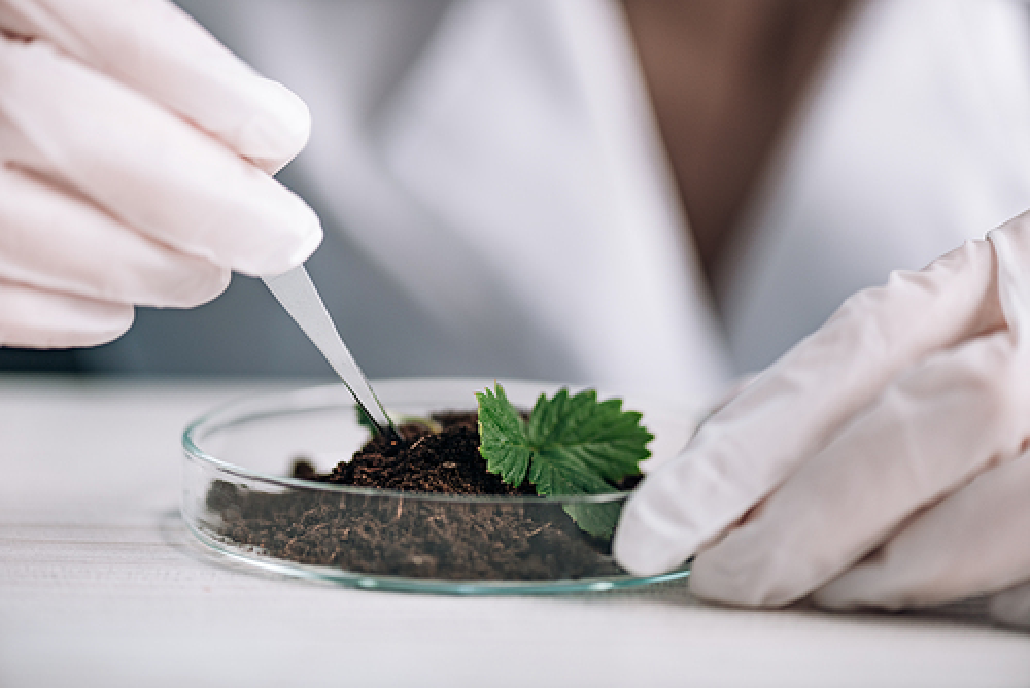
Operator: What distance separates the small green plant at (565, 450) from the glass petri dish at (392, 520) (metres)?
Robot: around 0.046 meters
Operator: Measure how much further back the small green plant at (565, 450) is relative to the glass petri dish at (392, 520). Report lengths in metres.
Robot: around 0.031 meters
Operator: How far apart, point to point, are pixel (847, 532) and pixel (250, 114) (metres)?
Robot: around 0.132 meters
Operator: quick q: pixel (862, 386) under 0.5 meters from the cam? Return a boolean.
Robot: true
Operator: Is pixel (250, 114) at less than 0.4 meters from the camera? Return a boolean.
Robot: true
